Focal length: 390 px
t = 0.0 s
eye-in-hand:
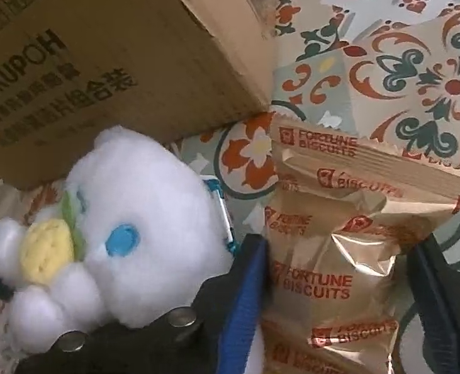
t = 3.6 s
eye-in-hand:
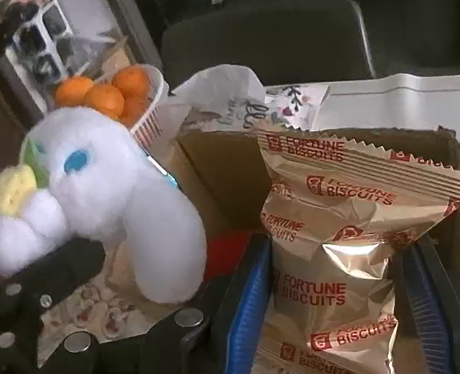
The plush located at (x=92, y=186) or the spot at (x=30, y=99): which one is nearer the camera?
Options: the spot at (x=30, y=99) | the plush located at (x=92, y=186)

the plush located at (x=92, y=186)

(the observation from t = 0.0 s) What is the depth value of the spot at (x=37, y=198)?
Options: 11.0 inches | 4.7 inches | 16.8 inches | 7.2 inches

11.0 inches

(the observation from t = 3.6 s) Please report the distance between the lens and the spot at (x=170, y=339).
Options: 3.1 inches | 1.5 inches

3.1 inches

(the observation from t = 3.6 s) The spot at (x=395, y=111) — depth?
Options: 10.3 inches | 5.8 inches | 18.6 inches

18.6 inches

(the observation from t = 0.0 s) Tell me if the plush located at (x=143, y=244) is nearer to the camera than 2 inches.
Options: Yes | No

No

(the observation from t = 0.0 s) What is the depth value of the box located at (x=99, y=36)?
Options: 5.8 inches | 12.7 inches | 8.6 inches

5.8 inches

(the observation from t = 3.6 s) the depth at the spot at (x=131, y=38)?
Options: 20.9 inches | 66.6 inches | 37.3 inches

66.6 inches

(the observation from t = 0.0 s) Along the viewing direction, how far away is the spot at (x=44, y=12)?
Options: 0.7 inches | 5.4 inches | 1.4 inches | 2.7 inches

5.4 inches

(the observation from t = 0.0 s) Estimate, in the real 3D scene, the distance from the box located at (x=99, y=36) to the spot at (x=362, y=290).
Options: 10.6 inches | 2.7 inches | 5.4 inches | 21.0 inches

5.4 inches

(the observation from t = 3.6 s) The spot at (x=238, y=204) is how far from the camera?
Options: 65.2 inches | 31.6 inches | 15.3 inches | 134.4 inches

15.3 inches

